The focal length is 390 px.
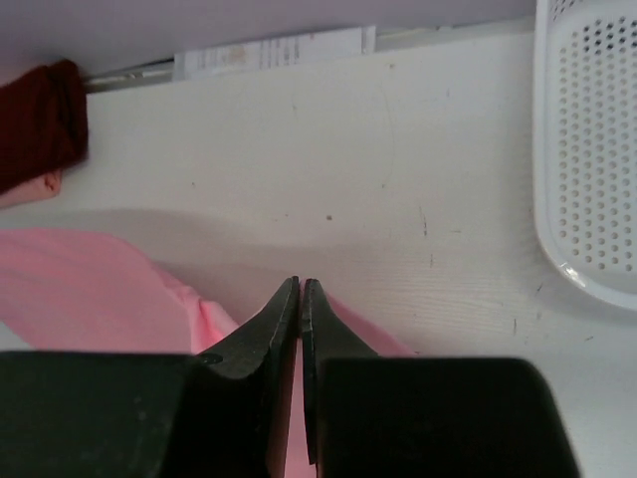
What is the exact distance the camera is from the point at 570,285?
37.3 cm

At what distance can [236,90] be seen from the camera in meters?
0.552

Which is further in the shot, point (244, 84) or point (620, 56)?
point (244, 84)

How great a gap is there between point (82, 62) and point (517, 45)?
0.667 meters

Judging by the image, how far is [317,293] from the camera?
5.09 inches

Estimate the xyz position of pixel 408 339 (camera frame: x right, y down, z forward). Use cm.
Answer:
(9.5, 9.9, 41.1)

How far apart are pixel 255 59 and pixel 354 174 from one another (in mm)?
250

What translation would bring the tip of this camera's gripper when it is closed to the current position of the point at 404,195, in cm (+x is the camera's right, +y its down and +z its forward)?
(10.4, -7.3, 29.4)

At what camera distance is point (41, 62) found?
660 millimetres

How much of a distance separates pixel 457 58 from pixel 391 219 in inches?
8.19

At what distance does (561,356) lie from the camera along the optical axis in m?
0.364

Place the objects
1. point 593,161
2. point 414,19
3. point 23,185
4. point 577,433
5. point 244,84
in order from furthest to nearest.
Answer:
point 23,185
point 244,84
point 414,19
point 593,161
point 577,433

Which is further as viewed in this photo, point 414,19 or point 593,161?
point 414,19

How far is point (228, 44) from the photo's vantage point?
0.586 metres

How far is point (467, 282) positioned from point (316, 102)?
0.960ft

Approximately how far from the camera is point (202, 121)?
0.560 meters

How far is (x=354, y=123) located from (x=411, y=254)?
0.178m

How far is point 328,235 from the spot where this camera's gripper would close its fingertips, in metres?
0.315

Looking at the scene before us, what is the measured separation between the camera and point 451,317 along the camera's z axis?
402mm

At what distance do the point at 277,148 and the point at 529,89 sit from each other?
0.988 feet

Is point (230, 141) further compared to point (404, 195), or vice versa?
point (230, 141)

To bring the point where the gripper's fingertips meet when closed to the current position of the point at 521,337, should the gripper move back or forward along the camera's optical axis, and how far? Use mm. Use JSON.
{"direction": "forward", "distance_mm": 228}

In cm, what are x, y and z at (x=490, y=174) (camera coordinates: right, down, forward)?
(18.4, -7.6, 41.8)

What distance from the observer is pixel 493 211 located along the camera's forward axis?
0.409 metres

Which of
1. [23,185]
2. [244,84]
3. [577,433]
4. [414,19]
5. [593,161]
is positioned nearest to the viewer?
[577,433]

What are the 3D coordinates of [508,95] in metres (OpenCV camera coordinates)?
(0.210, -0.166, 0.428)

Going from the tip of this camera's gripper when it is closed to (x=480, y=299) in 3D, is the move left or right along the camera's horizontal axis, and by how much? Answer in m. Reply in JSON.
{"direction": "right", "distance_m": 0.171}
